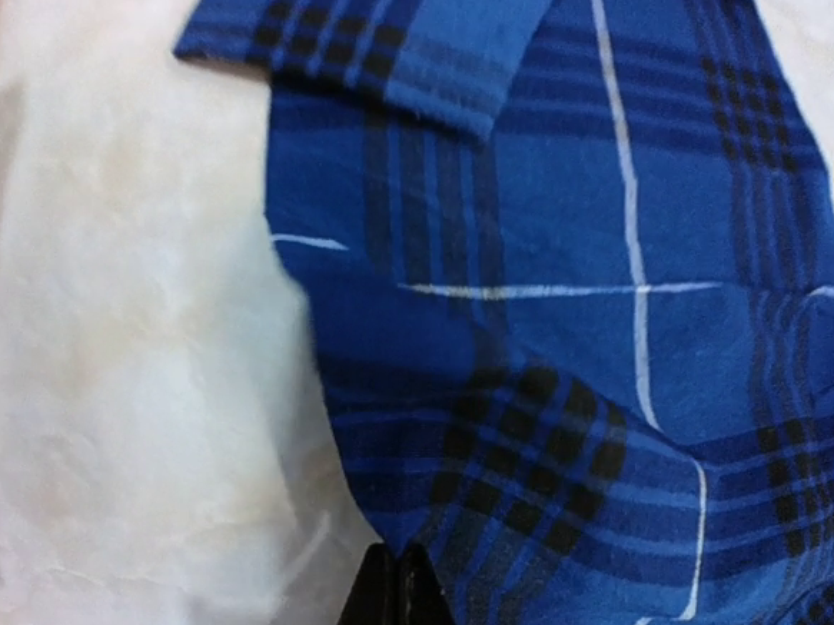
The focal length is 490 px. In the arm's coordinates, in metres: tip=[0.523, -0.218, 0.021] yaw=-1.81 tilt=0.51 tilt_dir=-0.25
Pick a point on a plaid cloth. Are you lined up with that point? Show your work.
Plaid cloth: at (584, 313)
Spot straight below the gripper: (395, 542)
Gap right in the picture: about 0.047 m
Gap up in the picture: about 0.054 m
Picture right, in the arm's axes = (cos(yaw), sin(yaw)) = (cos(-1.81), sin(-1.81)) = (-0.237, -0.972)
Picture up, in the arm's axes = (-sin(yaw), cos(yaw)) = (0.972, -0.237)
Move = gap right * picture right + gap up * picture up = 0.047 * (-0.237, -0.972) + 0.054 * (0.972, -0.237) = (0.041, -0.058) m
Goal = tip + move = (0.523, -0.218) + (0.041, -0.058) = (0.564, -0.276) m
Distance to move = sqrt(0.041^2 + (-0.058)^2) = 0.071 m
Lined up (within 0.02 m)? 0.071 >= 0.02, so no
